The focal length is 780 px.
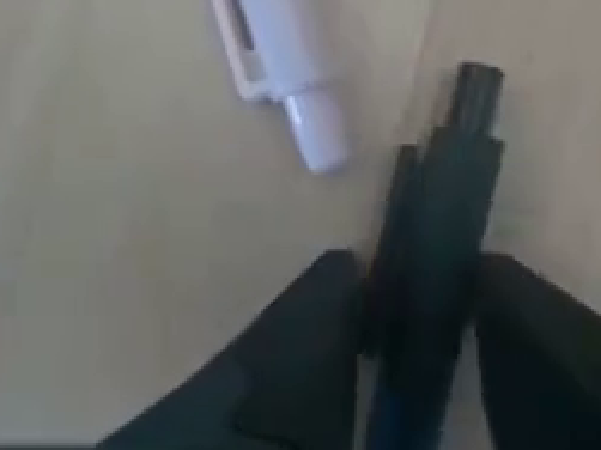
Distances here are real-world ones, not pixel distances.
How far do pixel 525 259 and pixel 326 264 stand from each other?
0.025 metres

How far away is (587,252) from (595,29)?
0.029m

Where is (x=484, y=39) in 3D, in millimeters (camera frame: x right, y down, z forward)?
(24, -24, 96)

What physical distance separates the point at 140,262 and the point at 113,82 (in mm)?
22

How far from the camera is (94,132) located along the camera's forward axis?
9.6 centimetres

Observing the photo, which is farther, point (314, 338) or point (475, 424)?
point (475, 424)

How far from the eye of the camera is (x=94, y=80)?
95mm

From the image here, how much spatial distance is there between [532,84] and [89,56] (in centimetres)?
5.6

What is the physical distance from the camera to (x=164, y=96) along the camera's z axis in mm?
96

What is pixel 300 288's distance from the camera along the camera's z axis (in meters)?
0.093

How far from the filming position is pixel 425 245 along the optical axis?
0.312 feet

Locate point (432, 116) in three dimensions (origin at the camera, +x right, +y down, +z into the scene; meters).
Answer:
(0.017, -0.014, 0.097)

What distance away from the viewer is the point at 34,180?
96 millimetres

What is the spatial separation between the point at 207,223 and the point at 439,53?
0.118ft

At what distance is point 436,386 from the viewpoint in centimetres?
9.7

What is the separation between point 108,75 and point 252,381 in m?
0.045

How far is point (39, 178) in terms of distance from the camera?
9.6cm

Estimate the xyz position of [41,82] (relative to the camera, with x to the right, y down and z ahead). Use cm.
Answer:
(-3.1, -1.8, 9.5)

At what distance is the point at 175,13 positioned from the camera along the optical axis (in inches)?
3.73
